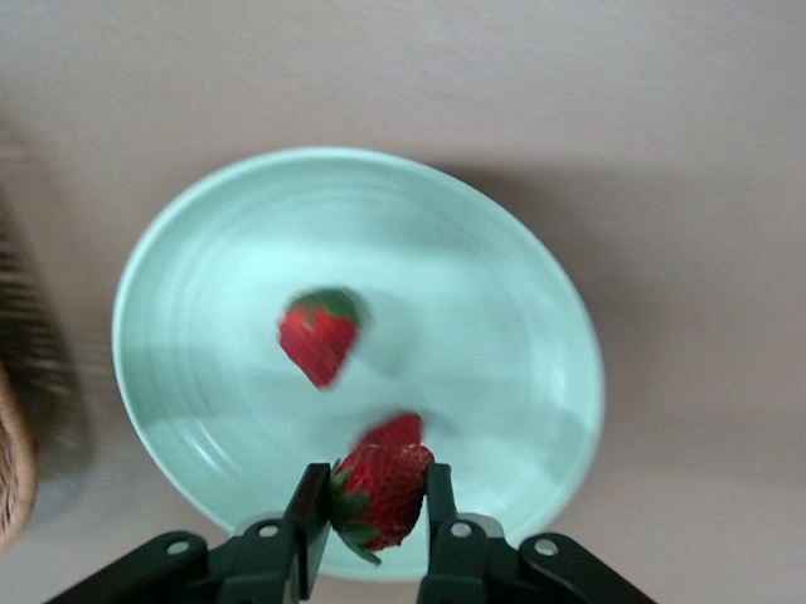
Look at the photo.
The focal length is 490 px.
A gripper closing on the strawberry at (320, 324) needs an opening of about 2.8 cm.
